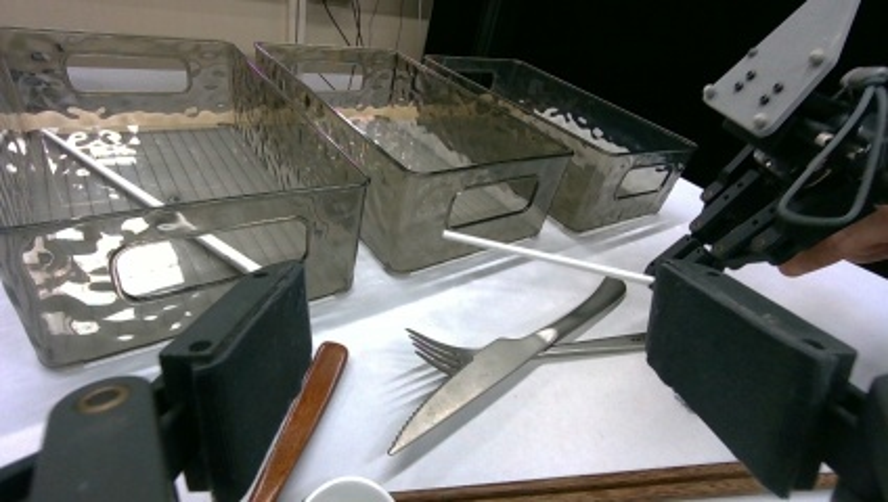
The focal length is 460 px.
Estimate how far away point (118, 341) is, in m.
0.204
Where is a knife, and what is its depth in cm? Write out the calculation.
Position in the image: (507, 352)
Opposite edges: (489, 343), (509, 373)
Span in the image = √((509 - 489)² + (373 - 343)²) = 36 px
Actual span ≈ 1.9 cm
Depth = focal length × actual span / span in the image = 460 × 1.9 / 36 = 24.3 cm
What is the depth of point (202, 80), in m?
0.396
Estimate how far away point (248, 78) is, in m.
0.366
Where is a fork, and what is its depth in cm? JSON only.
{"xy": [449, 356], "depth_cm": 24.9}
